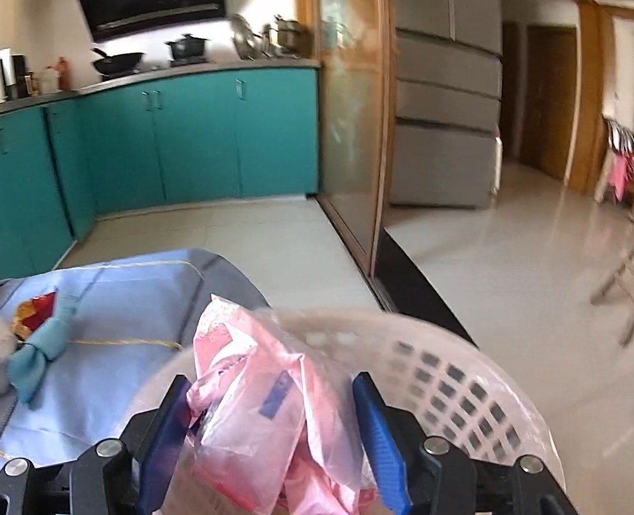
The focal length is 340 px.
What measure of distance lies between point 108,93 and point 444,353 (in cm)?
183.6

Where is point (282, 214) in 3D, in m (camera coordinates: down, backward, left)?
(-0.218, -1.714, 0.169)

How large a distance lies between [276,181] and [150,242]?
73.7 cm

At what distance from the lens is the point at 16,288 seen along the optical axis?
0.370 metres

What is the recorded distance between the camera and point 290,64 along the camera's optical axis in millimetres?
1521

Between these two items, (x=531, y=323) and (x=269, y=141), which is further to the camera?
(x=269, y=141)

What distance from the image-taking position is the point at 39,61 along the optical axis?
56.57 inches

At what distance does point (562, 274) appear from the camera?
1.350m

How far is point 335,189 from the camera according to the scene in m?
1.574

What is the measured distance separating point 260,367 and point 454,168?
6.430 feet

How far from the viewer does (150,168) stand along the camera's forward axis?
5.250 feet

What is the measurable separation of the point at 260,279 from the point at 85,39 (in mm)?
2012

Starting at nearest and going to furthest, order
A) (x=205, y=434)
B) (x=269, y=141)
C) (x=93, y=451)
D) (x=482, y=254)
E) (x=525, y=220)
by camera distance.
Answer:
1. (x=93, y=451)
2. (x=205, y=434)
3. (x=482, y=254)
4. (x=269, y=141)
5. (x=525, y=220)

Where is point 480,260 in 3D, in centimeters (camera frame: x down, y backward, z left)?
(-0.3, -140.8, -73.5)

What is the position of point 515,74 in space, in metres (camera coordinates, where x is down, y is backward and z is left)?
(-2.603, -3.671, -2.818)

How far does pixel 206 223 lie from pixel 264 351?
1.591 metres

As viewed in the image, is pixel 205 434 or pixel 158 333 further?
pixel 158 333

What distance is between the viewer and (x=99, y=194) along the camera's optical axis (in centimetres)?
157.8

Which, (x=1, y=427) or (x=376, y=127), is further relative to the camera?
(x=376, y=127)

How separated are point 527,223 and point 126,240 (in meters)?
2.314

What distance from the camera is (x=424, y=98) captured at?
1576 mm

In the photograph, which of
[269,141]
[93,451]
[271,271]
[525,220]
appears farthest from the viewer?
[525,220]

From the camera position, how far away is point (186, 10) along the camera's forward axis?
61.09 inches
